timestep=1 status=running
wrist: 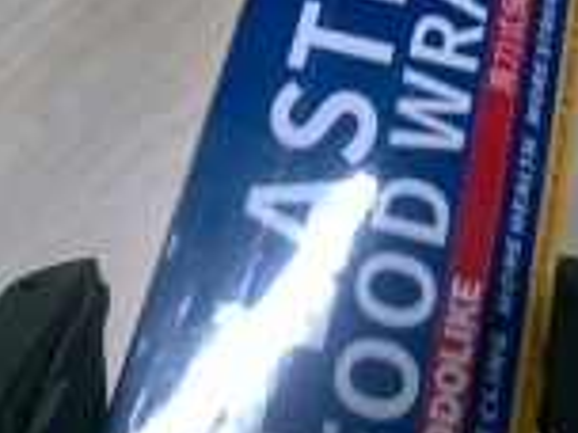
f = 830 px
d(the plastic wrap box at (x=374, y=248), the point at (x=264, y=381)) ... 0.7 inches.
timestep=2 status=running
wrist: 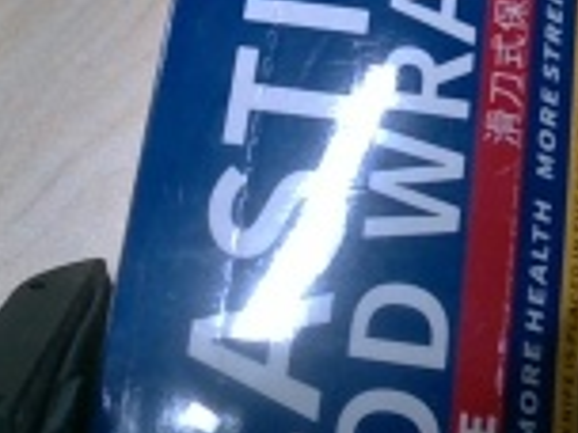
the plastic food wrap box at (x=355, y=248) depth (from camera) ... 3.2 inches.
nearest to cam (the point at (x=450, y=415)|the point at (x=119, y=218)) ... The point at (x=450, y=415).
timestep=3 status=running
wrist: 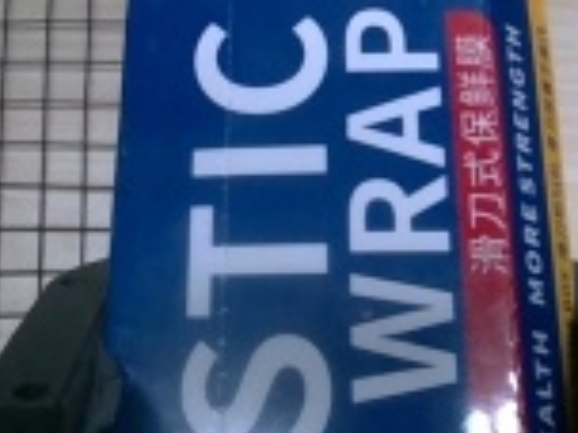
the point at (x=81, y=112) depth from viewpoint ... 10.0 inches.
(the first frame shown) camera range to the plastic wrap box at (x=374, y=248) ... 3.4 inches.
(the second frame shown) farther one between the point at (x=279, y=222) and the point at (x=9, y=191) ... The point at (x=9, y=191).
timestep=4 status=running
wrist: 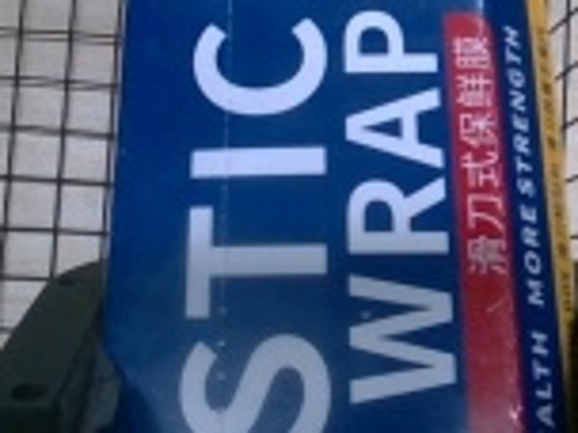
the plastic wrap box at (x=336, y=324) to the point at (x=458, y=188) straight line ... 0.7 inches.
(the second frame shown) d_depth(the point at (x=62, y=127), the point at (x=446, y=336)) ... 2.3 inches.
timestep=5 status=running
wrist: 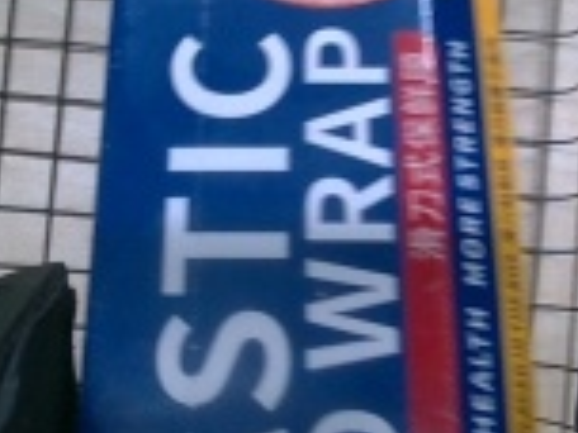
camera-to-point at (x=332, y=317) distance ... 3.1 inches.
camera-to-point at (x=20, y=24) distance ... 7.5 inches.
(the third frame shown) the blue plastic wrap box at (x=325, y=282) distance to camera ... 3.1 inches.
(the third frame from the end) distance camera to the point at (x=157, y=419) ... 3.0 inches.
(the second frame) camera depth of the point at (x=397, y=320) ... 3.2 inches.
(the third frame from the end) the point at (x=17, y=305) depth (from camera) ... 9.5 inches.
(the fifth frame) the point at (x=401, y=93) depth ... 3.4 inches.
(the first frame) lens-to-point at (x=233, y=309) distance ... 3.3 inches.
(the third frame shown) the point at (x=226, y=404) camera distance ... 3.0 inches.
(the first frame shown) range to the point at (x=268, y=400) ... 3.2 inches.
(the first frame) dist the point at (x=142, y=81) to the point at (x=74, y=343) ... 3.8 inches.
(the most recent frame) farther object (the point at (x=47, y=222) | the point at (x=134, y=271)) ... The point at (x=47, y=222).
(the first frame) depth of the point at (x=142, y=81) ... 6.6 inches.
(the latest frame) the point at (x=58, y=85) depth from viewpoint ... 7.5 inches.
